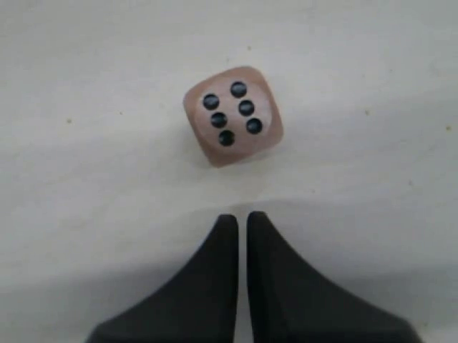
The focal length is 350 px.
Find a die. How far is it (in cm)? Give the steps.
Position in the image: (231, 108)
Edges: (216, 75), (251, 154)
Size in pixels = sqrt((251 - 216)**2 + (154 - 75)**2) = 86 px
True size ~ 2.9 cm
Depth = focal length * true size / size in pixels = 350 * 2.9 / 86 = 11.8 cm
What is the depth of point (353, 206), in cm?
14.4
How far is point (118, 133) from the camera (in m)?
0.144
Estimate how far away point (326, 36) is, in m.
0.143
